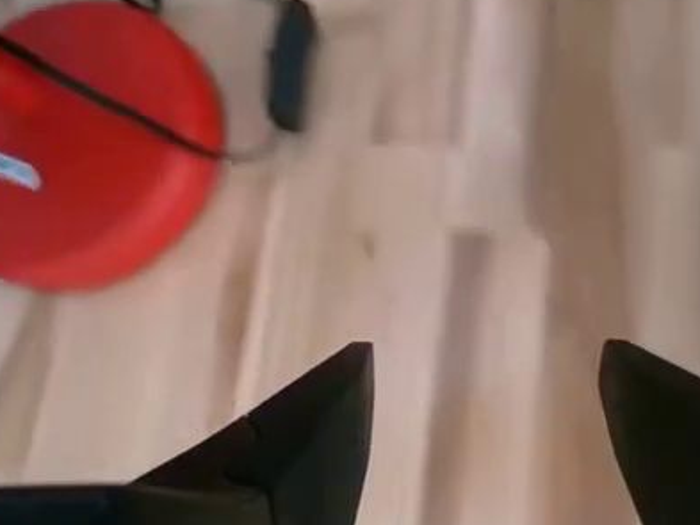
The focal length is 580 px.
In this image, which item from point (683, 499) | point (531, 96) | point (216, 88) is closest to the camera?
point (683, 499)

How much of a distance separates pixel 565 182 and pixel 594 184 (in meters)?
0.013

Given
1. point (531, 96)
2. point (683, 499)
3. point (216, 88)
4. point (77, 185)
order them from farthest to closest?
point (216, 88)
point (77, 185)
point (531, 96)
point (683, 499)

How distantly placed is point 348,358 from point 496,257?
16.6 centimetres

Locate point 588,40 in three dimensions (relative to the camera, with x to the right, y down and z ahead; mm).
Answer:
(113, -106, 258)

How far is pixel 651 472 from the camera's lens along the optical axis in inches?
3.12

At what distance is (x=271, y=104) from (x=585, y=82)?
14.5cm

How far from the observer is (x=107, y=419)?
28.1cm

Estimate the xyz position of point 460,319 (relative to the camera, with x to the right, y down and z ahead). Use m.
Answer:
(0.048, 0.025, 0.245)

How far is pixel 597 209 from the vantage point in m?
0.239

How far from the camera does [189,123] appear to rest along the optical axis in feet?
0.932

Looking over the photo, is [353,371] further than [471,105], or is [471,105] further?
[471,105]

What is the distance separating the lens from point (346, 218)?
27.1cm

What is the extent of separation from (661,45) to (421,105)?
11.6cm

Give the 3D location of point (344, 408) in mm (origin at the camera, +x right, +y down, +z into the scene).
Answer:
(0, 20, 80)

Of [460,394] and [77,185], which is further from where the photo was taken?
[77,185]

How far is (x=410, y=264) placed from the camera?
10.13 inches

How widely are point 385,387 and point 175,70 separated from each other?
0.179 meters

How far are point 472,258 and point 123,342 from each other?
0.167 metres

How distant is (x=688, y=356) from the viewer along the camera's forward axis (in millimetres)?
215

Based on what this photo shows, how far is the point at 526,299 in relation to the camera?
9.42 inches

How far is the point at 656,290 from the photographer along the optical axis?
0.224m

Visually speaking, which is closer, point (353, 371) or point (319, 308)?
point (353, 371)
